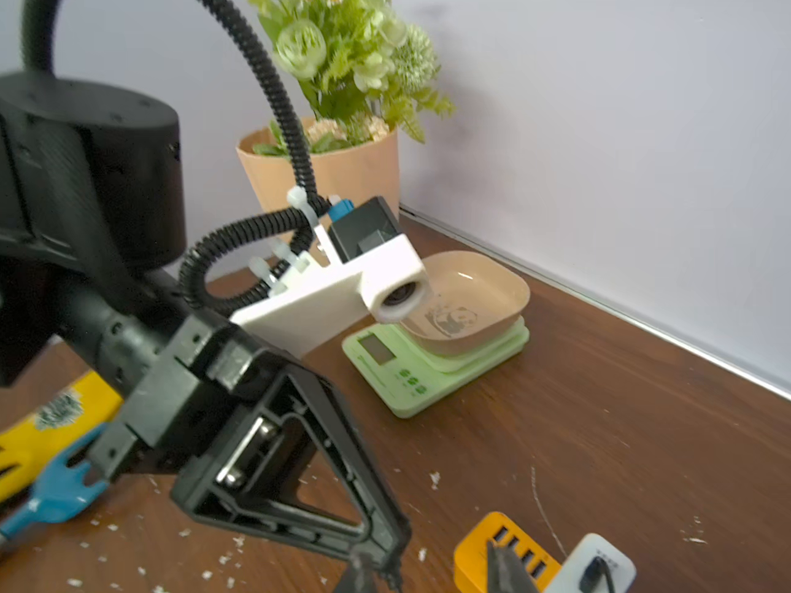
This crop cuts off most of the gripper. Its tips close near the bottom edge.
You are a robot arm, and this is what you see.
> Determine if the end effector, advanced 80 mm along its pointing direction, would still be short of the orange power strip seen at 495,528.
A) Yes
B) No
A
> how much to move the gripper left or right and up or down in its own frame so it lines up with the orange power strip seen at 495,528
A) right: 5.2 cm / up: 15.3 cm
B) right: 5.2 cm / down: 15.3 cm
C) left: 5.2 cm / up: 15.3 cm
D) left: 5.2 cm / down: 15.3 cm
B
